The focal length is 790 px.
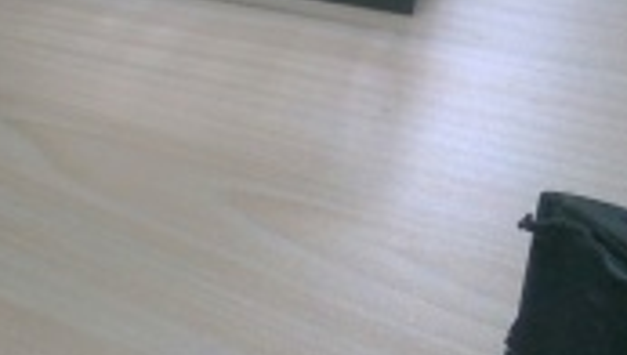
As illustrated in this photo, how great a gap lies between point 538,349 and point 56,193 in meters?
0.163

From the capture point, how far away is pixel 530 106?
0.934ft

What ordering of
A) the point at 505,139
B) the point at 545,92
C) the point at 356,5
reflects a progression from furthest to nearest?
the point at 356,5, the point at 545,92, the point at 505,139

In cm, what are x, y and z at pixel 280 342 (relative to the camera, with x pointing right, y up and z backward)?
(-0.8, -3.9, -18.9)

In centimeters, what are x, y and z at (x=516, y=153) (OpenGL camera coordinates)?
(6.0, 0.7, -26.1)

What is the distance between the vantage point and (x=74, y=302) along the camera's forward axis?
19.1cm

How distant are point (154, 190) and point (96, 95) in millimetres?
59

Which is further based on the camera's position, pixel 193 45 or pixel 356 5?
pixel 356 5

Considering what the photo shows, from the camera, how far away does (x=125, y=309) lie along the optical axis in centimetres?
19.2

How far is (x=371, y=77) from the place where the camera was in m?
0.294

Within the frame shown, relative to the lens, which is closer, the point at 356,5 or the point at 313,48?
the point at 313,48

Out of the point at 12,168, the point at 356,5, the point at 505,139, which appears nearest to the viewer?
the point at 12,168

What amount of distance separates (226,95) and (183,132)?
2.7 cm

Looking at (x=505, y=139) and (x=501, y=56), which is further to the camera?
(x=501, y=56)

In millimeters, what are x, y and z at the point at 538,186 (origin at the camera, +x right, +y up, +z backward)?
(63, -3, -248)

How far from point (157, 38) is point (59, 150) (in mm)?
83

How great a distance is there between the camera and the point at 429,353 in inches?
7.58

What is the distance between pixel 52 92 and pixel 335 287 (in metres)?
0.131

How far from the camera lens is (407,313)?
20.1cm

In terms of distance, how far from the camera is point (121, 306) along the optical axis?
0.192 metres

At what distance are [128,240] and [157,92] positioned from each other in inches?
3.15

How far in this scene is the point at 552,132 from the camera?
0.273 metres

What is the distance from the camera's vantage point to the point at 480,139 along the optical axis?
267mm
